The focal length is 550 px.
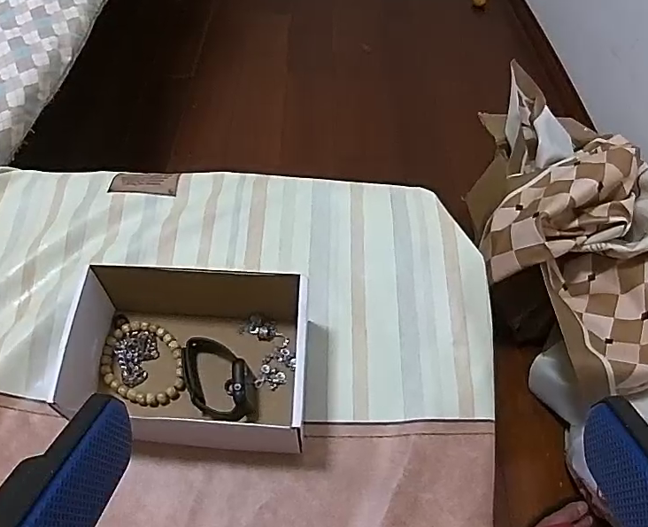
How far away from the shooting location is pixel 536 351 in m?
0.913

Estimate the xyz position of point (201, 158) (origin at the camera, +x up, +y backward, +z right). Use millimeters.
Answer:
(235, -1195, -278)

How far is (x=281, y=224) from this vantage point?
52.0 centimetres

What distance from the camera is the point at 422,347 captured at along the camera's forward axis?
0.449m

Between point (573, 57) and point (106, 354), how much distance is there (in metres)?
1.299

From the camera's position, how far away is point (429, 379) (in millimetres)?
434

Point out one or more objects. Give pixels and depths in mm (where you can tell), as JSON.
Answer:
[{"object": "silver chain", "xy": [132, 352]}, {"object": "wooden bead bracelet", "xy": [147, 394]}, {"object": "black band", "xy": [215, 383]}, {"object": "shallow white cardboard box", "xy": [67, 359], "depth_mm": 370}]

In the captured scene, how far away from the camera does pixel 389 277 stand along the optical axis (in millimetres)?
486

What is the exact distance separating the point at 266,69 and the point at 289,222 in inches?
38.93

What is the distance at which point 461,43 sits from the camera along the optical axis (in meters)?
1.480

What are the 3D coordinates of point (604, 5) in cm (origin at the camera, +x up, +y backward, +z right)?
(59.2, -103.5, 64.0)

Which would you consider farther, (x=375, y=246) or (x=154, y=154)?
(x=154, y=154)

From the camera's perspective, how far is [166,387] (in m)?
0.424

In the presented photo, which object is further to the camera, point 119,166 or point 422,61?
point 422,61

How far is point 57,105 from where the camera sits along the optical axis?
4.247ft

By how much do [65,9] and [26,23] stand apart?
0.082 m

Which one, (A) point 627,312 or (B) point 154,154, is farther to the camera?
(B) point 154,154

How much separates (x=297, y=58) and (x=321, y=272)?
1082 mm
